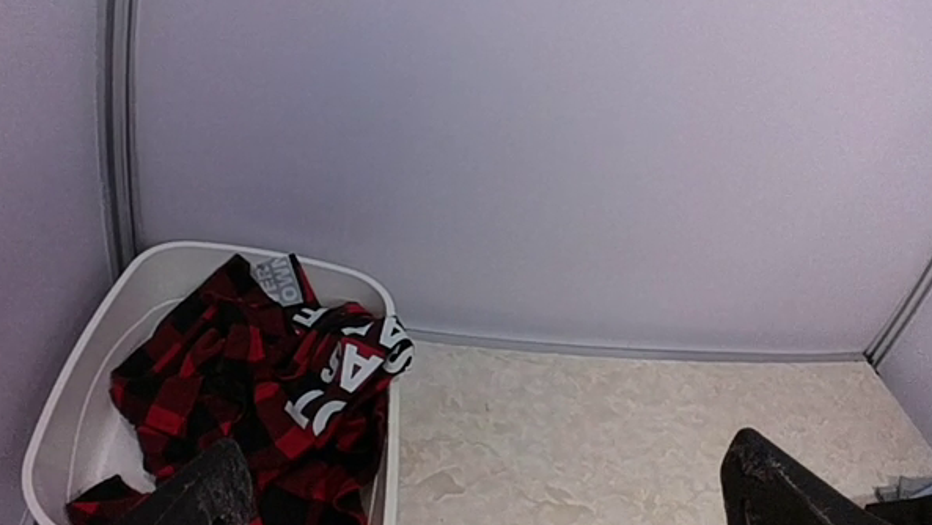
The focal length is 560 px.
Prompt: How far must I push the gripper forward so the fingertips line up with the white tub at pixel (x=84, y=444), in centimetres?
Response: 16.2 centimetres

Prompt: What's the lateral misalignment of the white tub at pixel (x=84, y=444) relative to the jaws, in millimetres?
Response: Left: 327 millimetres

